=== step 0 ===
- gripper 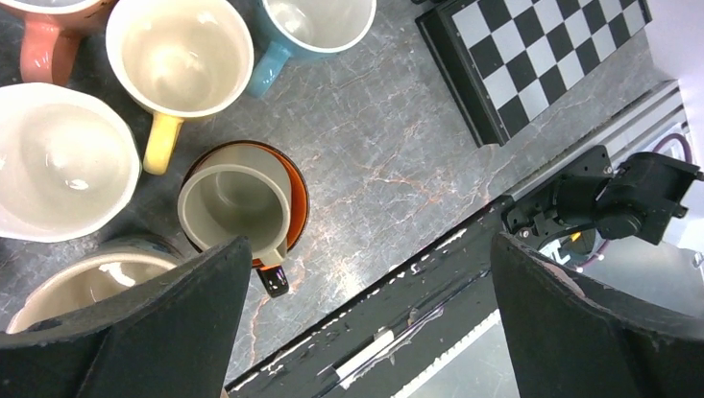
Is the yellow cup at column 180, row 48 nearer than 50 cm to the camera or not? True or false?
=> True.
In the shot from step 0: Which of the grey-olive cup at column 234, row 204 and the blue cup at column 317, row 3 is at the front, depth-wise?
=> The grey-olive cup is in front.
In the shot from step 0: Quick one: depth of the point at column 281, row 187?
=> 25.6 cm.
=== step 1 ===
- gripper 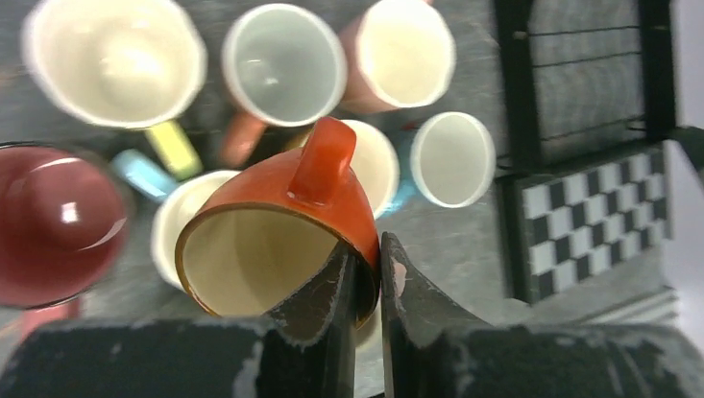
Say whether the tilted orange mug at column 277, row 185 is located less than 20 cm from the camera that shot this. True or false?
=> True.
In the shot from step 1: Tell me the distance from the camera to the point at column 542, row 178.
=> The camera is 48.3 cm from the point at column 542, row 178.
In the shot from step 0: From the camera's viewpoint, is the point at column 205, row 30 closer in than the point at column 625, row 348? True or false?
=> False.
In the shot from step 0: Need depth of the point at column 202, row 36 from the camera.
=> The camera is 29.7 cm from the point at column 202, row 36.
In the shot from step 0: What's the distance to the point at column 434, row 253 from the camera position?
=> Maybe 45.5 cm.
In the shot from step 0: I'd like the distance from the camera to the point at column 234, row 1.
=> About 35.5 cm from the camera.
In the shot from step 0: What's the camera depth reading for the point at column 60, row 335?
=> Its depth is about 6.8 cm.
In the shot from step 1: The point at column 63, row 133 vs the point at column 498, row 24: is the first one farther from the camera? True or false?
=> False.
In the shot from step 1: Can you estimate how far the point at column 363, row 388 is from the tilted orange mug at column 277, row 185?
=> About 6.0 cm.
